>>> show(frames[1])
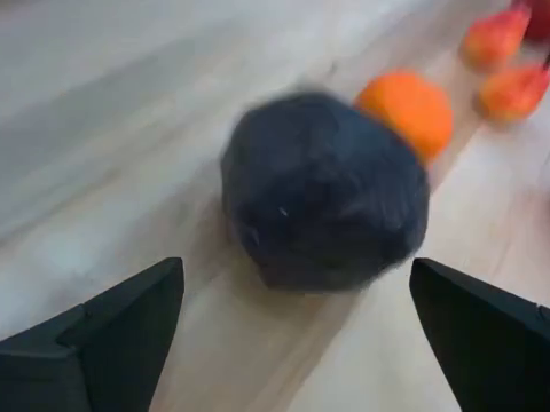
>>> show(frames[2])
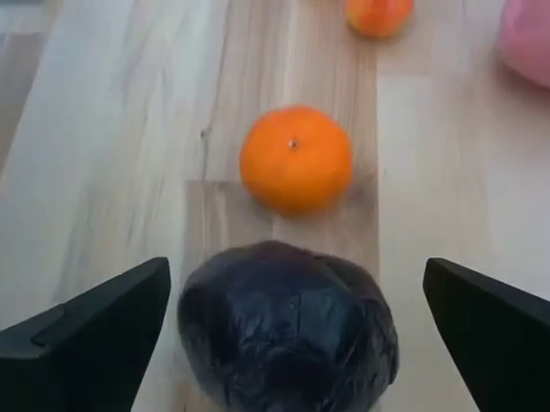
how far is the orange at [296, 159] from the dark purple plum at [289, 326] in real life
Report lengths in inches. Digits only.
2.5

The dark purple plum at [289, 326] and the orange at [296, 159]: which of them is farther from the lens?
orange

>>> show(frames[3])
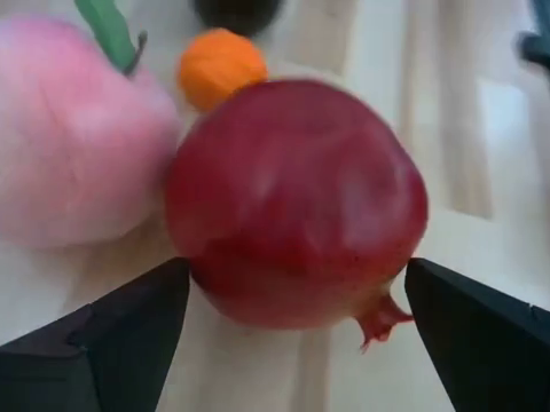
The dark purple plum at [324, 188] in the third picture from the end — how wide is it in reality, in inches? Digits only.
2.0

